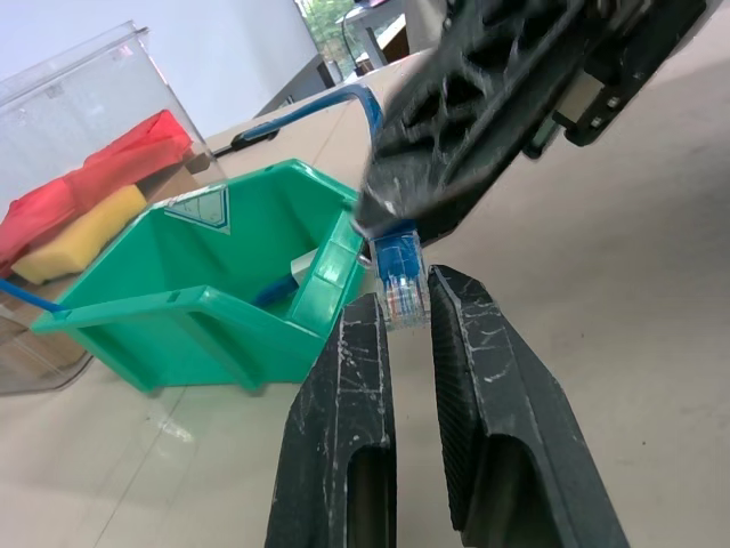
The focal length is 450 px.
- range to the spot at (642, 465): 13.9 centimetres
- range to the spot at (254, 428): 22.7 centimetres
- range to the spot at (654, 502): 13.0 centimetres
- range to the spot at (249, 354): 23.2 centimetres
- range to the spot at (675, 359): 15.8 centimetres
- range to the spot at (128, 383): 31.9 centimetres
